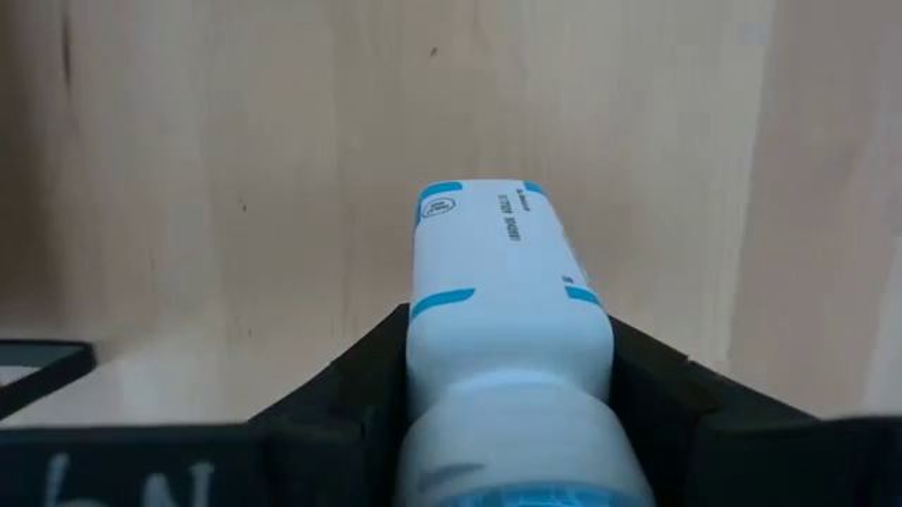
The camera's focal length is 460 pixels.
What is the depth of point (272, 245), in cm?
16.8
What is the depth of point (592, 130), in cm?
15.2
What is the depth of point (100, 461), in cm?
3.4
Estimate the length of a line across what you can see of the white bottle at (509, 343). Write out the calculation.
Physical span ≈ 3.4 cm
Opposite edges: (408, 343), (612, 343)
Apparent span = 612 - 408 = 204 px
